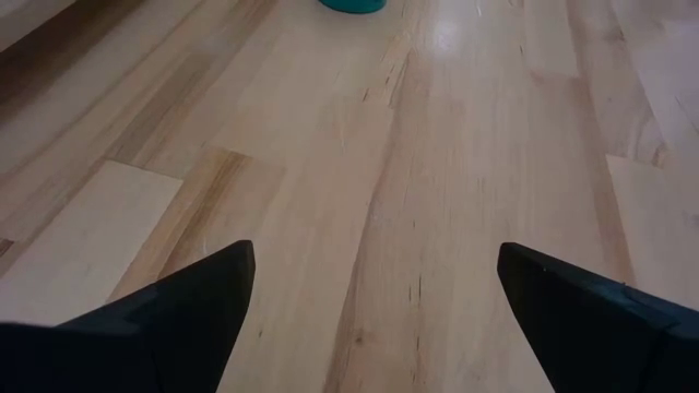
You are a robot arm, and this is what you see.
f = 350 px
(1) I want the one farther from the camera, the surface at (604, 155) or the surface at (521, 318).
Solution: the surface at (604, 155)
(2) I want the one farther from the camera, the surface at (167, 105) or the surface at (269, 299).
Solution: the surface at (167, 105)
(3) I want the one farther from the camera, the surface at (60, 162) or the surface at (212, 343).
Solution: the surface at (60, 162)
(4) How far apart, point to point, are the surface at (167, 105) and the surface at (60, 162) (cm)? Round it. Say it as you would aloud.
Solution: six centimetres
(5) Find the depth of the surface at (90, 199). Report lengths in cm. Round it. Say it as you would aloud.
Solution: seventeen centimetres
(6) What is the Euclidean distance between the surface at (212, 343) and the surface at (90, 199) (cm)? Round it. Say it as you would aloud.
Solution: thirteen centimetres
